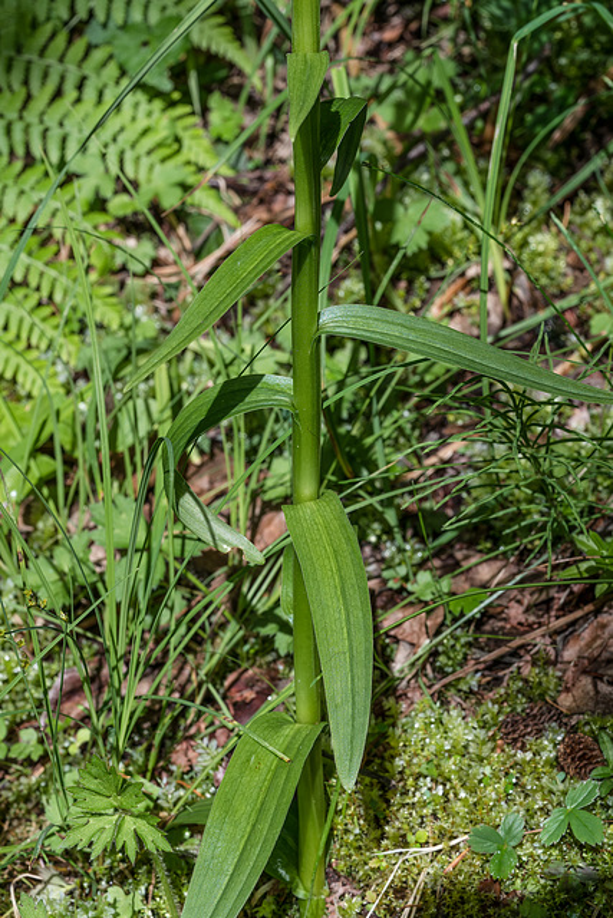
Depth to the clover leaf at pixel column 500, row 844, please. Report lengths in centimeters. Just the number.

63.3

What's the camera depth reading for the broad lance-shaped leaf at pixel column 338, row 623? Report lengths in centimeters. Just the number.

51.9

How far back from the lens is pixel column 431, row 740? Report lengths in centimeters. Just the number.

69.8

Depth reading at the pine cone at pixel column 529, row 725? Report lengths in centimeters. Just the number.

69.9

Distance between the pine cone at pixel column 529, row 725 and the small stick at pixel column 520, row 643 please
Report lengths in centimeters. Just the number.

5.3

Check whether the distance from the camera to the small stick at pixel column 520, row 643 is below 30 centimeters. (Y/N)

N

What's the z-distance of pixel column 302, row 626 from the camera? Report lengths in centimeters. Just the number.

57.0

